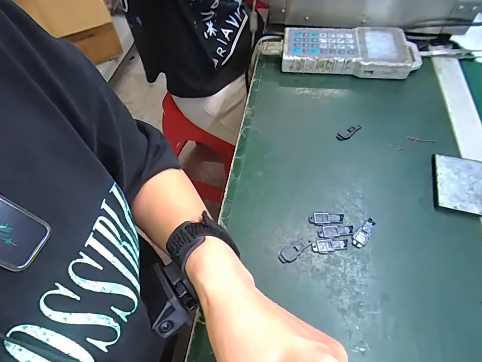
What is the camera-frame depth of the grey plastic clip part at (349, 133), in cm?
42.0
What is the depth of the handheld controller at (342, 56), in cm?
50.4
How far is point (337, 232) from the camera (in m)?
0.34
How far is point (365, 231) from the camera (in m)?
0.33
